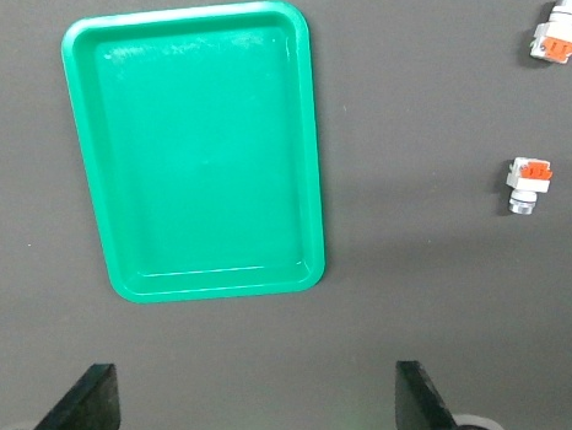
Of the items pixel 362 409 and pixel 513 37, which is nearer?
pixel 513 37

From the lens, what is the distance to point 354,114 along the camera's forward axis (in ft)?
1.80

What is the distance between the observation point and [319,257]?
0.57m

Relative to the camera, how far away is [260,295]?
24.45 inches

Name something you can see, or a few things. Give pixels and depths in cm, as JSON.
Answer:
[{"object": "green tray", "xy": [198, 146], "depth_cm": 56.1}, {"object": "white-bodied buttons", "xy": [528, 181], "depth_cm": 54.3}]

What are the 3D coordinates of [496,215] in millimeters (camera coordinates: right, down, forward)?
(260, 1, 585)

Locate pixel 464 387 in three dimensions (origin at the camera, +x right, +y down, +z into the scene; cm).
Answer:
(24.9, 24.1, 65.9)

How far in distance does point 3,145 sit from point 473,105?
1.821 ft

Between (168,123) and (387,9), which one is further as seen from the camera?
(168,123)

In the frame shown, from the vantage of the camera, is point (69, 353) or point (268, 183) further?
point (69, 353)

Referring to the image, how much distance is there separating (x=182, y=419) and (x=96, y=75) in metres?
0.48

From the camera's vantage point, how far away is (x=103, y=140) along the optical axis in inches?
21.65

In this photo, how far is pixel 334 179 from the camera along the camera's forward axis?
0.57 metres

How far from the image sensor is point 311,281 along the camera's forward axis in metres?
0.58

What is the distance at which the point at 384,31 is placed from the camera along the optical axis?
1.713 feet

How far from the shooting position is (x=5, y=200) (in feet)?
1.92

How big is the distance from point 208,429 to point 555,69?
0.65 metres

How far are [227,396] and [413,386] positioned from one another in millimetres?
588
